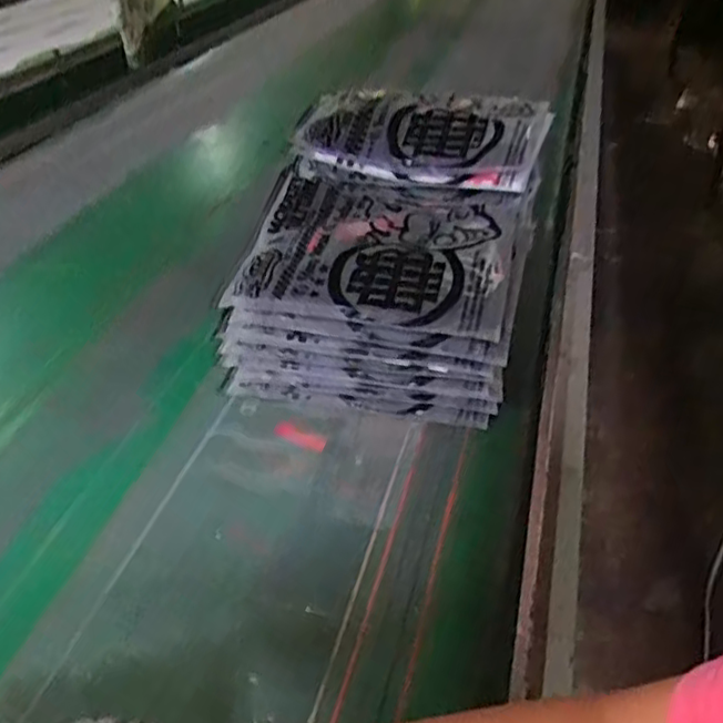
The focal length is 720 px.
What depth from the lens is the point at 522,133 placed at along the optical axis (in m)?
0.89

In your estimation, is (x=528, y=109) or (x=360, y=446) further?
(x=528, y=109)

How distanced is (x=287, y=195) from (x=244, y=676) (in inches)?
22.55

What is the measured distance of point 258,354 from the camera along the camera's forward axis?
823 mm

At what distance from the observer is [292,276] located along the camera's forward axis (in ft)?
2.66

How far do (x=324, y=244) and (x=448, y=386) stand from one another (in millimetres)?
223

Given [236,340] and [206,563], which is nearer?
[206,563]

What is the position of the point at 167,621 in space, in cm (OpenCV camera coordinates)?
(-16.3, 21.9, 60.8)

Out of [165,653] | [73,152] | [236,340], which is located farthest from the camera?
[73,152]

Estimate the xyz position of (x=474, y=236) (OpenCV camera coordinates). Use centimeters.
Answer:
(13.1, -14.5, 83.9)

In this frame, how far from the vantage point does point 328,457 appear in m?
0.79

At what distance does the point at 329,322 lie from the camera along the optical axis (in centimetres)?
78.2

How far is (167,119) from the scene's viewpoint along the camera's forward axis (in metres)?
1.84

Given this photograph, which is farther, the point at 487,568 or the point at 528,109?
the point at 528,109

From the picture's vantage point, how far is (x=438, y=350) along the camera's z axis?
0.76 meters

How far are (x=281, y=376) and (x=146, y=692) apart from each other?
375 millimetres

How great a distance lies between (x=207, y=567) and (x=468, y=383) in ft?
1.07

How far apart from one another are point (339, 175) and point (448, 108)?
169 millimetres

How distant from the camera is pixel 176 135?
1.83 metres

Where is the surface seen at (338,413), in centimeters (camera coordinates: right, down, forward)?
(-2.6, 5.9, 82.2)

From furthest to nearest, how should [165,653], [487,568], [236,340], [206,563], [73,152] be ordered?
[73,152]
[236,340]
[487,568]
[206,563]
[165,653]

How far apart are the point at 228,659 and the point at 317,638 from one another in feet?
0.25

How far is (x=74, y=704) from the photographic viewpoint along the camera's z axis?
549mm
